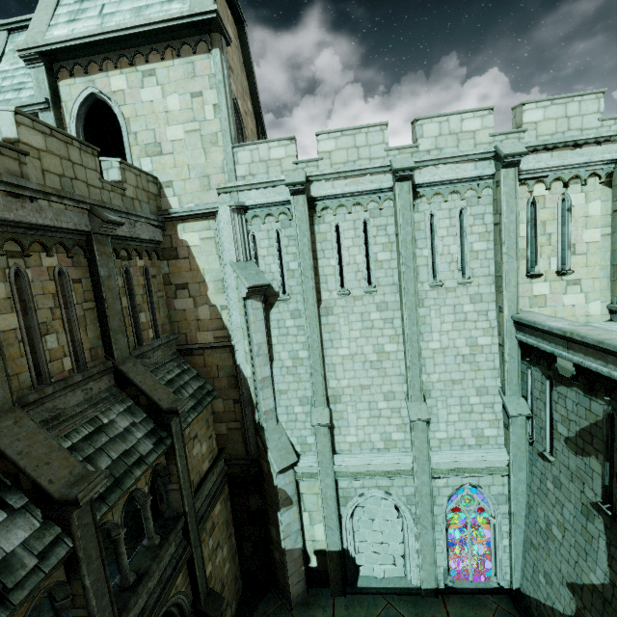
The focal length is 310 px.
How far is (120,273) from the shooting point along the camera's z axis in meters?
9.05

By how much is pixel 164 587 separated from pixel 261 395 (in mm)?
5445

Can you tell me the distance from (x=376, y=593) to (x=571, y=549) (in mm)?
7071

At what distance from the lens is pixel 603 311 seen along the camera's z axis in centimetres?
1031

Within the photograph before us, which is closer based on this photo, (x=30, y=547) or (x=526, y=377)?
(x=30, y=547)

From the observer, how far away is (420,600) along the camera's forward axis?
11.5m

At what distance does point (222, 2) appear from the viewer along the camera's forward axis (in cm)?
1174

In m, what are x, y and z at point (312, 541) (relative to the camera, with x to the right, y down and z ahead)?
(0.17, 9.06, 12.00)

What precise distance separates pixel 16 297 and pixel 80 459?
138 inches

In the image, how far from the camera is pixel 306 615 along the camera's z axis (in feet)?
37.2

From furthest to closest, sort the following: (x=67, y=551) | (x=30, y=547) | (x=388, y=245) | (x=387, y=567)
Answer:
1. (x=387, y=567)
2. (x=388, y=245)
3. (x=67, y=551)
4. (x=30, y=547)

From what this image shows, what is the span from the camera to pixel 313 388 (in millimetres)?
11125

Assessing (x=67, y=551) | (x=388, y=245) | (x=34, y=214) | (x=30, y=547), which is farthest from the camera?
(x=388, y=245)

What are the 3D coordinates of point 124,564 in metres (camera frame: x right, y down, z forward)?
(-4.09, 5.69, 6.86)

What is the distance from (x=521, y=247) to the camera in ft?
34.0

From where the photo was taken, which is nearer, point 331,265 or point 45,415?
point 45,415

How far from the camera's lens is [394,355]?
1108 cm

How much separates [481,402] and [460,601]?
24.4ft

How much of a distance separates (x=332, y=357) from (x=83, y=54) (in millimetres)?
13443

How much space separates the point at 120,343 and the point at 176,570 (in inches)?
243

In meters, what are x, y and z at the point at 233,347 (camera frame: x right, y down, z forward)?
(-2.78, 1.45, 11.47)

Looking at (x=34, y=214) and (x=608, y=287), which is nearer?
(x=34, y=214)

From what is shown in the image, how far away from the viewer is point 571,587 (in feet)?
28.2
